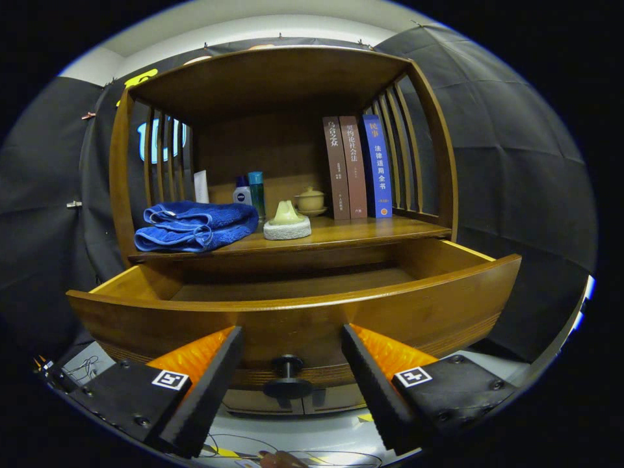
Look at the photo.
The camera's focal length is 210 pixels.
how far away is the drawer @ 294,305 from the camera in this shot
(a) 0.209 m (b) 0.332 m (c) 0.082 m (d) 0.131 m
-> (d) 0.131 m
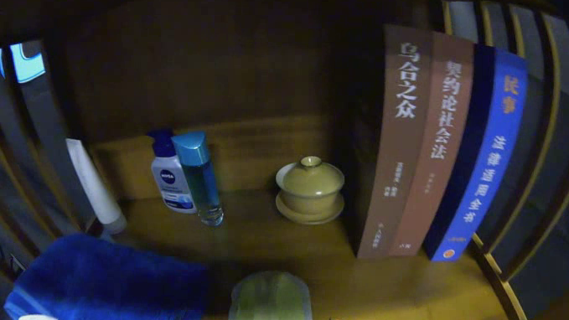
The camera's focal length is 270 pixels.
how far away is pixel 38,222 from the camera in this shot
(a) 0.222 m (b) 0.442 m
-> (a) 0.222 m
